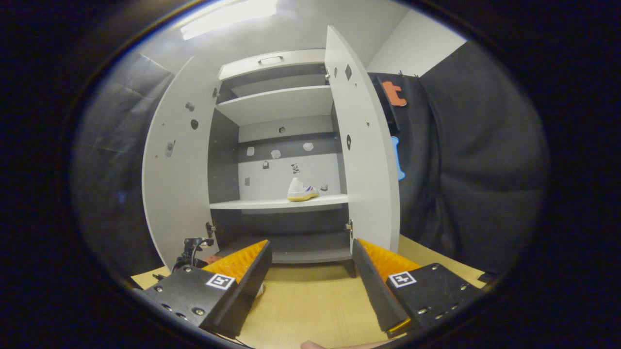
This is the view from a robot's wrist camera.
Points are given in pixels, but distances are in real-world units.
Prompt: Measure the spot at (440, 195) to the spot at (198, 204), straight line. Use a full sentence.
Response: A string stretched from the spot at (440, 195) to the spot at (198, 204) would measure 55.0 inches.

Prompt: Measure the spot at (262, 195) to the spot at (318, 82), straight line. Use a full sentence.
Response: A string stretched from the spot at (262, 195) to the spot at (318, 82) would measure 29.5 inches.

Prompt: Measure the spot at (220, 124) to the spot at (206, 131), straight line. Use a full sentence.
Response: A string stretched from the spot at (220, 124) to the spot at (206, 131) would measure 5.7 inches.

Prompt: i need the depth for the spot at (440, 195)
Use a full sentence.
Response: The spot at (440, 195) lies at roughly 33.7 inches from the camera.

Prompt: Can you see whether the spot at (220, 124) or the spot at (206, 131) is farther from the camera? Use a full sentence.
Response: Given the spot at (220, 124) and the spot at (206, 131), the farther one from the lens is the spot at (220, 124).

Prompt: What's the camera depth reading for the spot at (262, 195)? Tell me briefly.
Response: The depth of the spot at (262, 195) is 30.6 inches.

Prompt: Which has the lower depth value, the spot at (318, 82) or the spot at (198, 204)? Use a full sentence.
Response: Looking at the spot at (318, 82) and the spot at (198, 204), the camera sits closer to the spot at (198, 204).

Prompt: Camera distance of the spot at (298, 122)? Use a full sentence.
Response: The range from the camera to the spot at (298, 122) is 31.3 inches.

